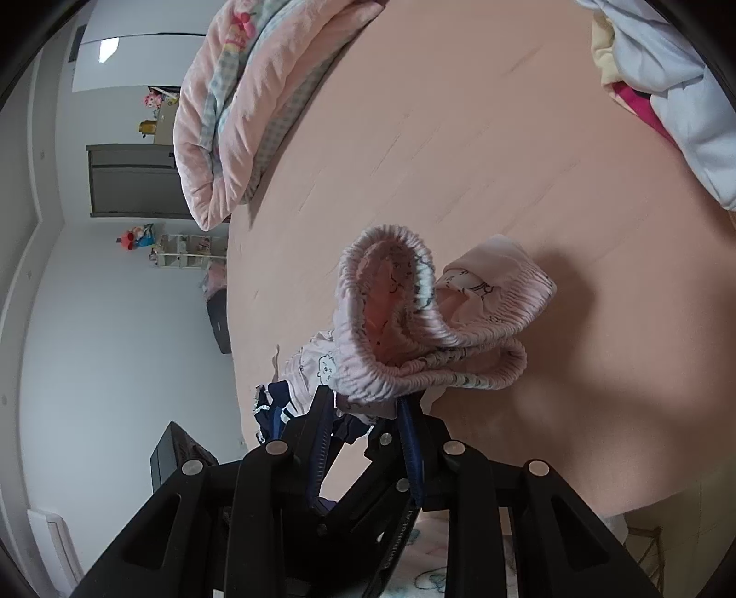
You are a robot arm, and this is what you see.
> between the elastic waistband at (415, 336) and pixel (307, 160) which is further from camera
Pixel (307, 160)
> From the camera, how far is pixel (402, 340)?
9.7 cm
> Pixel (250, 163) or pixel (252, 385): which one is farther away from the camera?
Pixel (252, 385)
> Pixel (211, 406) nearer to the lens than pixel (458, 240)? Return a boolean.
False
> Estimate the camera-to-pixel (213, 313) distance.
194.5 cm
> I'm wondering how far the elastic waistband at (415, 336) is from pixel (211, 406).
212.8 cm
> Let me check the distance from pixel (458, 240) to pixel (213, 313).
214.1 cm
